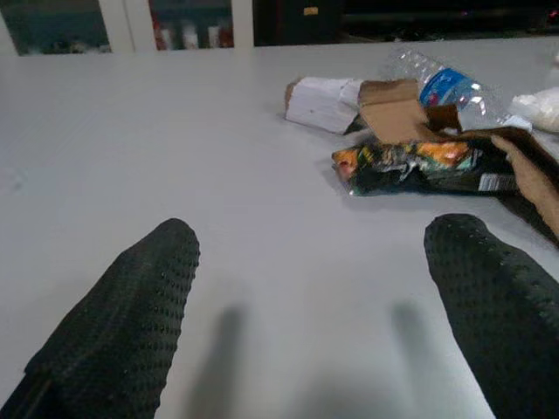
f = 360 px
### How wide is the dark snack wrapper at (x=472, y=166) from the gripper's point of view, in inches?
1.3in

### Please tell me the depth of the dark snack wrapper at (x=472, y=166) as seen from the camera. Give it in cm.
22.8cm

